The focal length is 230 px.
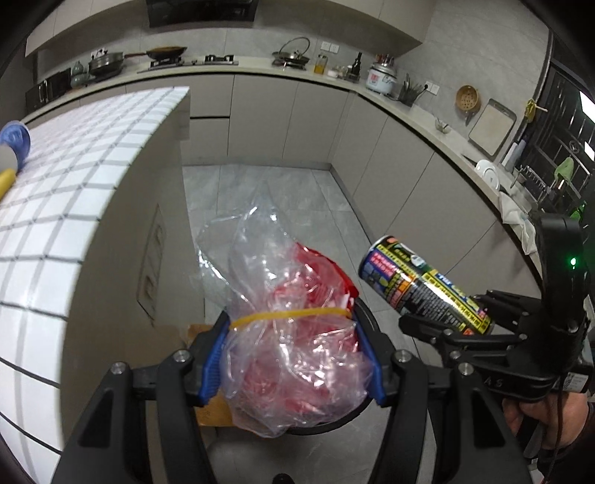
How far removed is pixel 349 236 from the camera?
1451mm

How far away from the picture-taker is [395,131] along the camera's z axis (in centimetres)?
103.5

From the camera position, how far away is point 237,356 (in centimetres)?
7.3

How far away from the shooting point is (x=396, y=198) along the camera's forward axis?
3.697 ft

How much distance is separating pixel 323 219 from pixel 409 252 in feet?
4.368

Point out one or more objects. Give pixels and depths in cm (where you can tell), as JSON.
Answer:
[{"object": "round black trash bin", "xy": [366, 324]}, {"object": "blue cup", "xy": [15, 143]}, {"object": "can", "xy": [424, 285], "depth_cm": 15.8}, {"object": "white tiled counter", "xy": [71, 194]}, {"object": "cardboard box", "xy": [208, 406]}, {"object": "clear plastic bag", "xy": [294, 335]}]

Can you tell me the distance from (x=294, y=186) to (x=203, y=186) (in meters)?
0.664

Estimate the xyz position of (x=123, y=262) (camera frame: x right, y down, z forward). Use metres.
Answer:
(-0.172, 0.008, 0.189)

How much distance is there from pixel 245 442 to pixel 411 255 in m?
0.902

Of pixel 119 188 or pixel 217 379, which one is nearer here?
pixel 217 379

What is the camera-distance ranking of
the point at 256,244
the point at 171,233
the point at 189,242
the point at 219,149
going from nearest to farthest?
the point at 256,244, the point at 171,233, the point at 189,242, the point at 219,149

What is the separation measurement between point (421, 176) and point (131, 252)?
1139mm

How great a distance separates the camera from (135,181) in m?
0.192

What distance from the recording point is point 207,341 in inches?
3.20

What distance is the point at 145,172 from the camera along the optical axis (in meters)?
0.226

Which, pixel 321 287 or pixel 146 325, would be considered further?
pixel 146 325

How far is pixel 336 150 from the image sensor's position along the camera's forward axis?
1.693 metres

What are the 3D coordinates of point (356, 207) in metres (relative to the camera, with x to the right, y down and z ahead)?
(0.465, -0.332, 1.550)
